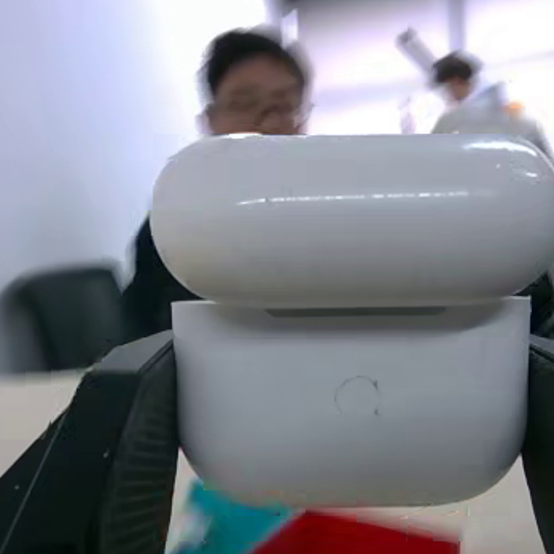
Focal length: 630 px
Depth of the white case from the viewer, in inches? Leave out the unit.
Answer:
3.4
Along its longest axis, how long is the white case, in inches? Leave out the unit.
Answer:
1.9
